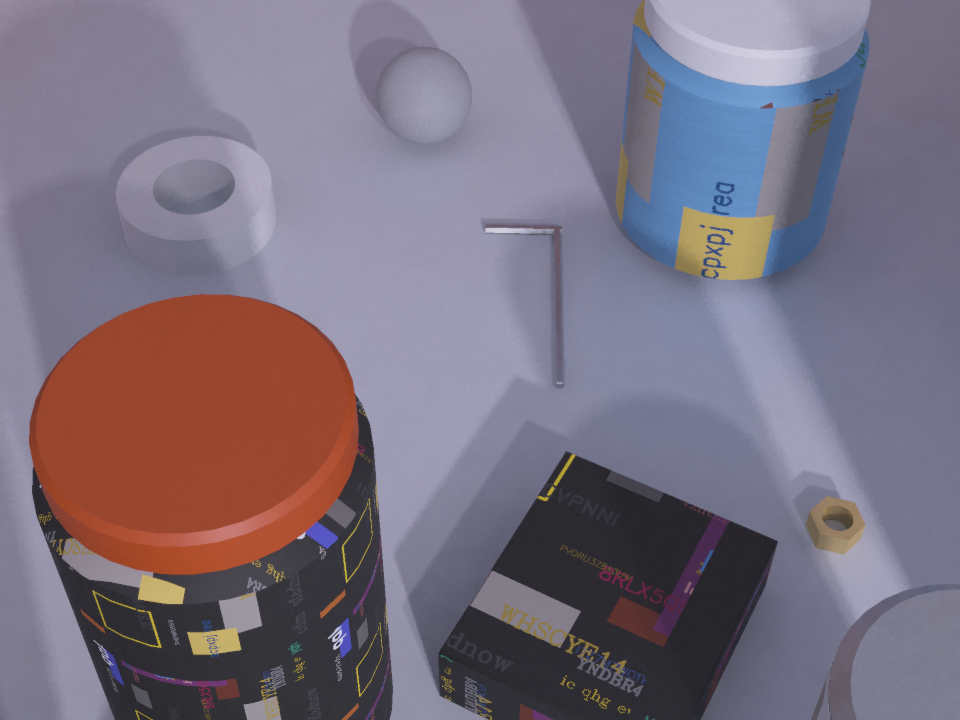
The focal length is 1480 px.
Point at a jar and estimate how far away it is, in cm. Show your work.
Location: (216, 515)
Opposite edges: (41, 527), (377, 500)
Size in pixels = √((377 − 41)² + (527 − 500)²) = 337 px
Actual size ≈ 7.9 cm
Depth = focal length × actual size / size in pixels = 1480 × 7.9 / 337 = 34.7 cm
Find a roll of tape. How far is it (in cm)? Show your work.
Location: (202, 233)
Opposite edges: (120, 218), (272, 193)
Size in pixels = √((272 − 120)² + (218 − 193)²) = 154 px
Actual size ≈ 5.9 cm
Depth = focal length × actual size / size in pixels = 1480 × 5.9 / 154 = 56.7 cm
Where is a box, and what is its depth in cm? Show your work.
Location: (606, 606)
Opposite edges: (495, 563), (722, 674)
Size in pixels = √((722 − 495)² + (674 − 563)²) = 253 px
Actual size ≈ 7.6 cm
Depth = focal length × actual size / size in pixels = 1480 × 7.6 / 253 = 44.5 cm
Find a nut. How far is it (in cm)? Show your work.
Location: (841, 515)
Opposite edges: (808, 518), (862, 532)
Size in pixels = √((862 − 808)² + (532 − 518)²) = 56 px
Actual size ≈ 1.8 cm
Depth = focal length × actual size / size in pixels = 1480 × 1.8 / 56 = 47.6 cm
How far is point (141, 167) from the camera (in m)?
0.584
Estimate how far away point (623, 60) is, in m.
0.661
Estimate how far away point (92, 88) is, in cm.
64.6
